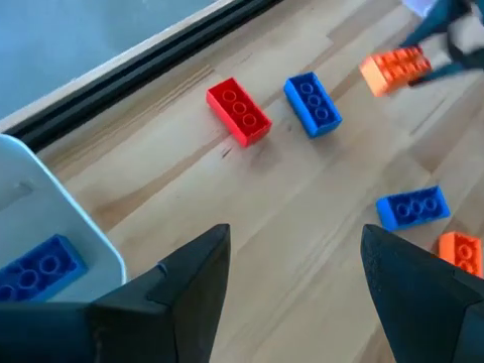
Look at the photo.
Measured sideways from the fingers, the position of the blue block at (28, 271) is 18.4 cm left.
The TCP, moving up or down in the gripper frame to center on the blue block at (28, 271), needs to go 8.2 cm down.
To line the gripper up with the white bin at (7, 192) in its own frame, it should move 21.7 cm left and 3.6 cm down.
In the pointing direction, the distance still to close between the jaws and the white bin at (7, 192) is 13.8 cm.
